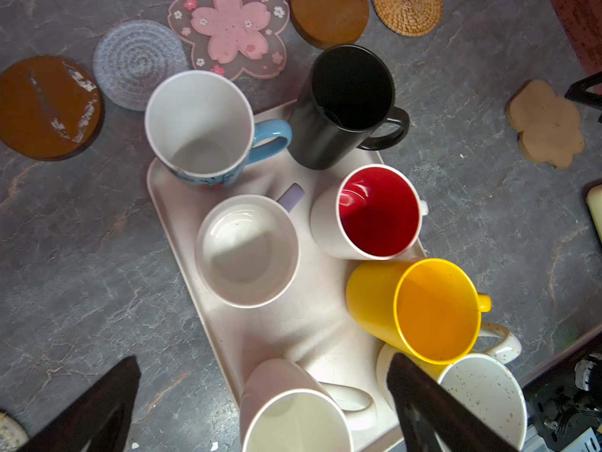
Which half, bottom or top, does the brown disc at [44, 107] occupy after the frame is given a three-quarter turn anticlockwise?
top
To shift the view from the brown disc at [44, 107] toward the pale spiral at [139, 64], should the camera pan right or left?
right
From the viewpoint of someone looking back toward the camera, is the pale spiral at [139, 64] on their right or left?
right
